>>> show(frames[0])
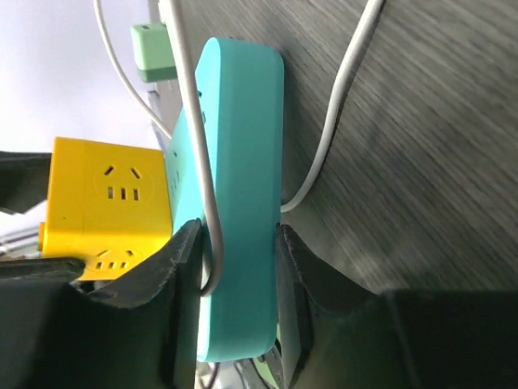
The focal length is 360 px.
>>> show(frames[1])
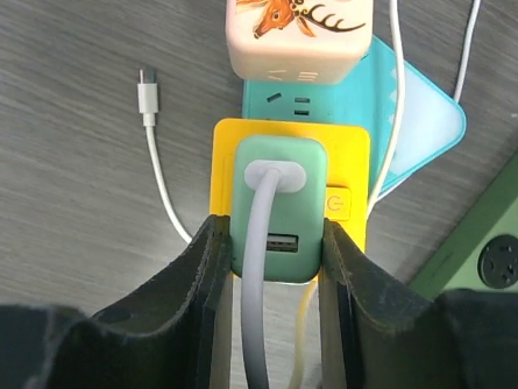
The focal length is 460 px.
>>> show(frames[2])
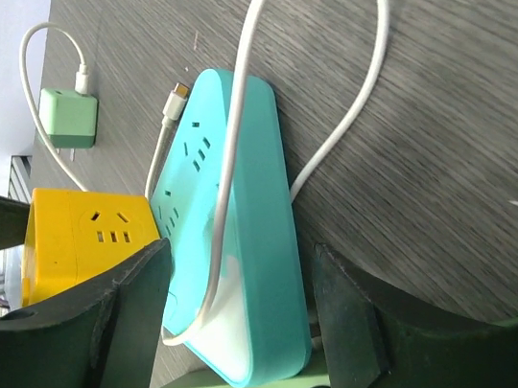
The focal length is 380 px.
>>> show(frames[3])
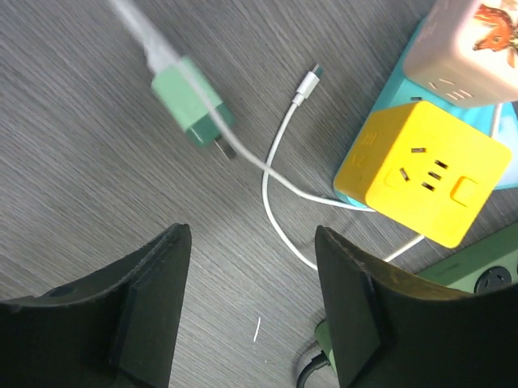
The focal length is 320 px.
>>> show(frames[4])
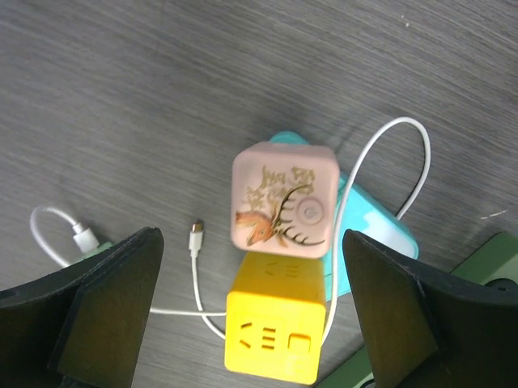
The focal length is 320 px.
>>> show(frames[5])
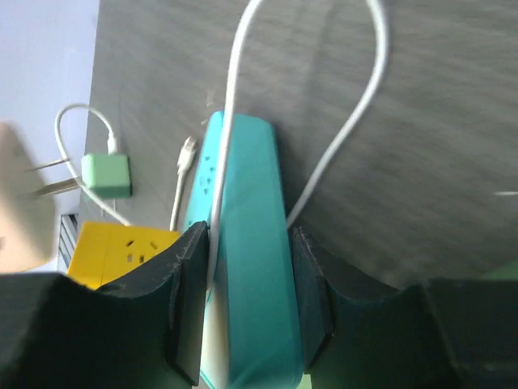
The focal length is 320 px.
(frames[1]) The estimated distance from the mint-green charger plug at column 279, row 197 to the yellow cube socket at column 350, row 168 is 4.9cm.
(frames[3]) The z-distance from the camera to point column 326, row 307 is 13.0cm.
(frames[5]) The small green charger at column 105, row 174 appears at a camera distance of 30.5cm.
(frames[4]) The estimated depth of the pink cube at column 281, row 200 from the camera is 16.8cm.
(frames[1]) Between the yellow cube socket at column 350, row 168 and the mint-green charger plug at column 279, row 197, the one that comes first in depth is the mint-green charger plug.
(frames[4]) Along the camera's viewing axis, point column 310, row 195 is 16.5cm out.
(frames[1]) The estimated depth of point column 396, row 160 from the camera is 22.7cm.
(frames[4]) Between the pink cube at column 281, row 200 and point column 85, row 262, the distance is 9.7cm.
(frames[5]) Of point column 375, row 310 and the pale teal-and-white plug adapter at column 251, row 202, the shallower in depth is point column 375, row 310.
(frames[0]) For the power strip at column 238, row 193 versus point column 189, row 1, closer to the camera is the power strip at column 238, row 193.
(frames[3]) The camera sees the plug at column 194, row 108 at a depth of 18.2cm.
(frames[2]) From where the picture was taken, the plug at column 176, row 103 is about 22.8cm away.
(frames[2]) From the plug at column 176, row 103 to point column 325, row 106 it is 10.5cm.
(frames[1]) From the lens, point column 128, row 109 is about 25.1cm away.
